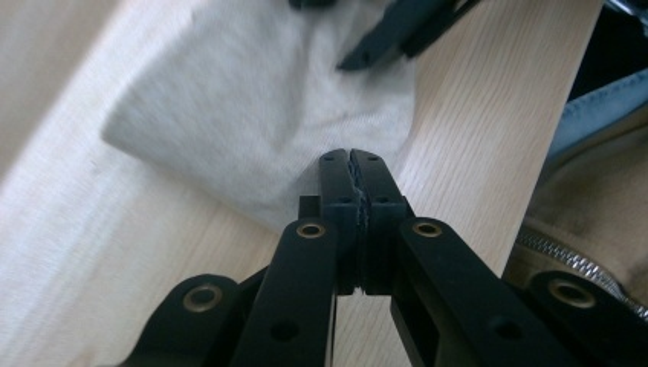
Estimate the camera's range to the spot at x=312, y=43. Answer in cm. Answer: ~11.1 cm
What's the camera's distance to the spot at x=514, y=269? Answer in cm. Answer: ~16.7 cm
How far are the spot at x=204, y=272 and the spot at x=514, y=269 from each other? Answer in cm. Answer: ~14.8 cm
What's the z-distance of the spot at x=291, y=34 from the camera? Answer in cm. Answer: ~10.5 cm
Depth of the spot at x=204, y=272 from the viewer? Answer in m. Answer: ~0.114 m
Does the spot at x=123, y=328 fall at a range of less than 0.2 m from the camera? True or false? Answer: true
